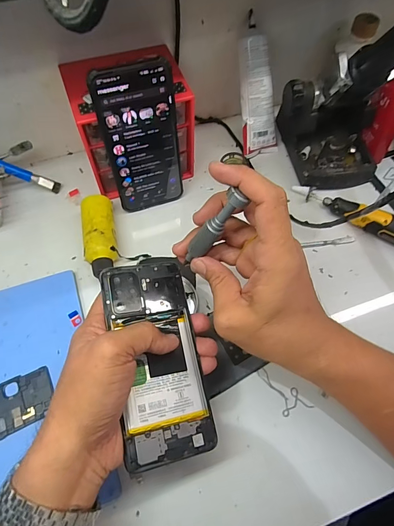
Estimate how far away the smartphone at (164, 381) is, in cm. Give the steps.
Opposite edges: (134, 265), (172, 462)
True span parallel to the image plane ~ 16.5 cm
Span in pixels = sqrt((172 - 134)**2 + (462 - 265)**2) = 201 px
Focal length ~ 340 px
Depth = focal length * true span / span in pixels = 340 * 16.5 / 201 = 27.9 cm
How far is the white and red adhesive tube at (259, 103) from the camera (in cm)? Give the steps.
Opposite edges: (252, 35), (260, 151)
True span parallel to the image plane ~ 15.2 cm
Span in pixels = sqrt((260 - 252)**2 + (151 - 35)**2) = 116 px
Depth = focal length * true span / span in pixels = 340 * 15.2 / 116 = 44.6 cm
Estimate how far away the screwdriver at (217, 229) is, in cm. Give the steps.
Opposite edges: (241, 192), (186, 263)
True span parallel to the image plane ~ 7.0 cm
Span in pixels = sqrt((241 - 186)**2 + (263 - 192)**2) = 90 px
Depth = focal length * true span / span in pixels = 340 * 7.0 / 90 = 26.4 cm
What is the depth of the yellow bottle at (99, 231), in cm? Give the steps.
Opposite edges: (90, 195), (99, 278)
True span parallel to the image plane ~ 9.6 cm
Span in pixels = sqrt((99 - 90)**2 + (278 - 195)**2) = 83 px
Depth = focal length * true span / span in pixels = 340 * 9.6 / 83 = 39.3 cm
